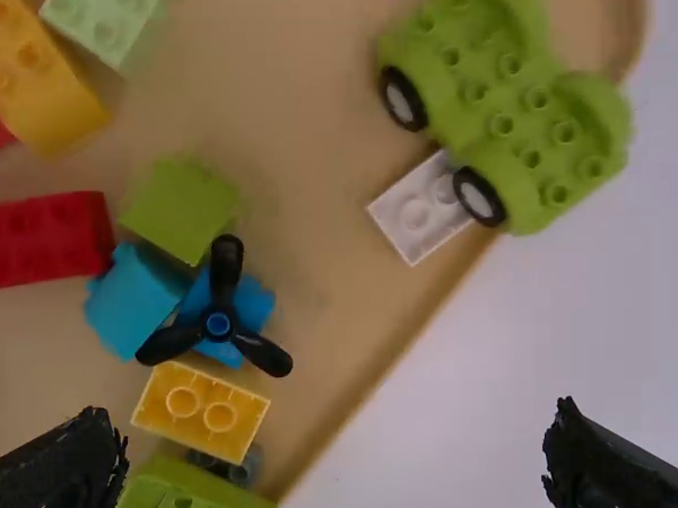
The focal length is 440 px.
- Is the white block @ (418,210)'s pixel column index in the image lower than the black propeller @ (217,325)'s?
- no
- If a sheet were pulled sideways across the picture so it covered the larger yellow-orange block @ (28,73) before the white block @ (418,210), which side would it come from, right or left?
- left
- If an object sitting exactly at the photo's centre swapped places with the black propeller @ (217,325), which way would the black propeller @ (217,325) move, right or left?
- right
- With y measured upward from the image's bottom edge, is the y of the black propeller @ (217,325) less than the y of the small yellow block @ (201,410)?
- no
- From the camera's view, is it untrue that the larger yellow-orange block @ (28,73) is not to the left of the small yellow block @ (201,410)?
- yes
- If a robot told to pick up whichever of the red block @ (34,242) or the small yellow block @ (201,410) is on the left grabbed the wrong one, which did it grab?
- the small yellow block
